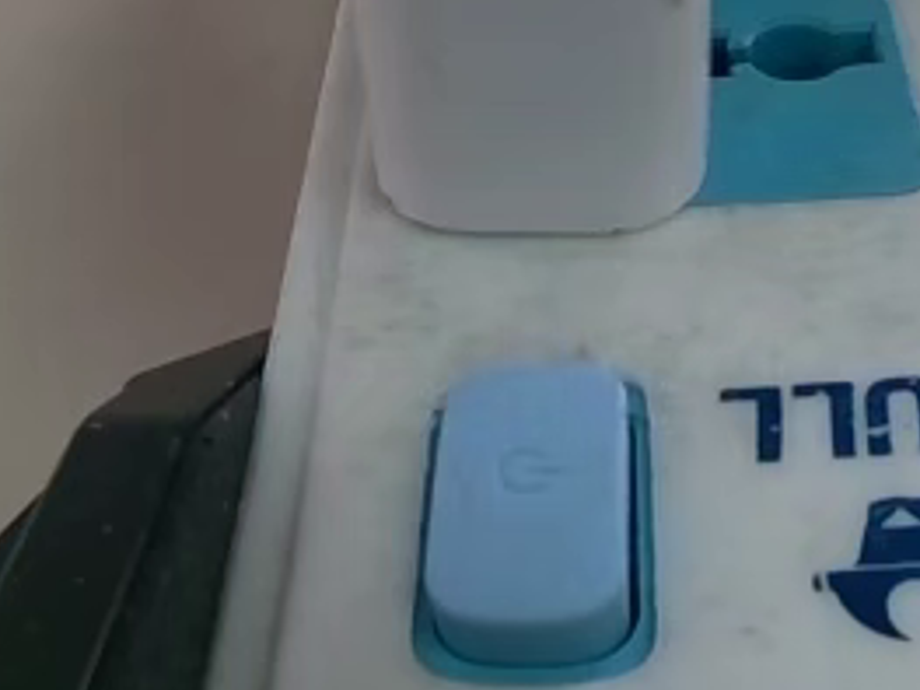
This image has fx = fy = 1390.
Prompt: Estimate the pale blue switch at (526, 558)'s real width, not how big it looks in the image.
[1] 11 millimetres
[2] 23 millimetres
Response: 1

